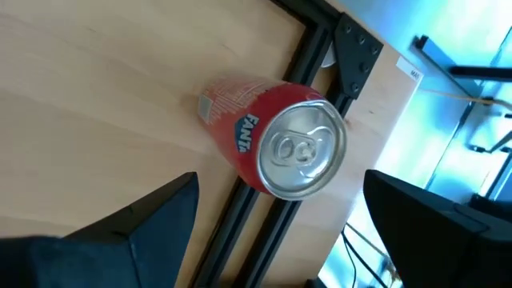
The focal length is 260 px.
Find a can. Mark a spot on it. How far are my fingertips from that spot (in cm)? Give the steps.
Where the fingertips would meet: pixel (279, 188), depth ≈ 10.9 cm
Can: pixel (273, 123), depth ≈ 11.8 cm
Ahead = object depth − fingertip depth = 11.8 − 10.9 = 0.9 cm
Right of the fingertips ≈ -0.2 cm
Down from the fingertips ≈ -2.8 cm
Total distance = √(ahead² + right² + down²) = √(0.9² + (-0.2)² + (-2.8)²) = 2.9 cm
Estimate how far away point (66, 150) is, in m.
0.20
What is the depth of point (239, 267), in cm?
29.0
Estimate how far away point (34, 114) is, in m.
0.18
